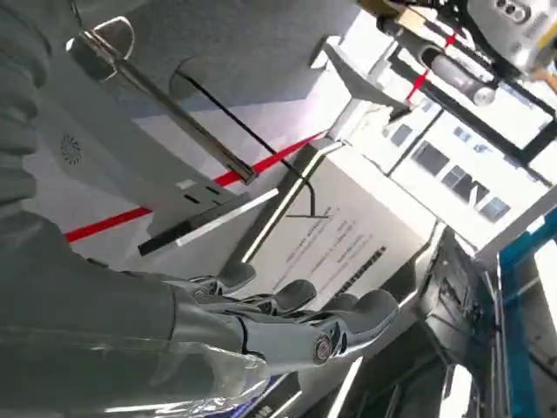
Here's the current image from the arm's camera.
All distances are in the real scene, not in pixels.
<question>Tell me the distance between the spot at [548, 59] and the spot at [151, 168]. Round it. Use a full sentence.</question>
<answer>As the crow flies, the spot at [548, 59] to the spot at [151, 168] is 1.61 metres.</answer>
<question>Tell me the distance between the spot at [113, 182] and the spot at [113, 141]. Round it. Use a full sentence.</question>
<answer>As the crow flies, the spot at [113, 182] to the spot at [113, 141] is 0.12 metres.</answer>
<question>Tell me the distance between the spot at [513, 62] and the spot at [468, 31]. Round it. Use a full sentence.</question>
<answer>As the crow flies, the spot at [513, 62] to the spot at [468, 31] is 0.24 metres.</answer>
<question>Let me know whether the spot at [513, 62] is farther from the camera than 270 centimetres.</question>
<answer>No.</answer>
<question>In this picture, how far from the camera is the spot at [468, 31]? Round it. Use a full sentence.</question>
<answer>Looking through the camera, the spot at [468, 31] is about 1.64 metres away.</answer>
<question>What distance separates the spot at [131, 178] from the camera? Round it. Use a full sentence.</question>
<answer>Along the camera's viewing axis, the spot at [131, 178] is 1.10 metres out.</answer>
